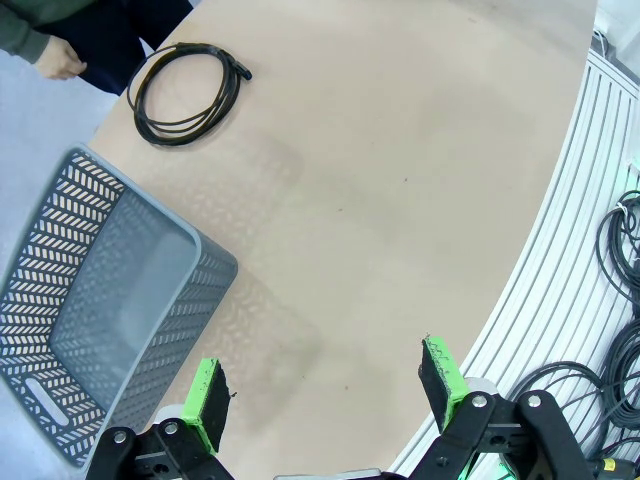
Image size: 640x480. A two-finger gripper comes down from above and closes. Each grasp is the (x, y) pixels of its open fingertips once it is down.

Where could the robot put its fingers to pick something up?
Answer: [[132, 132], [155, 112]]

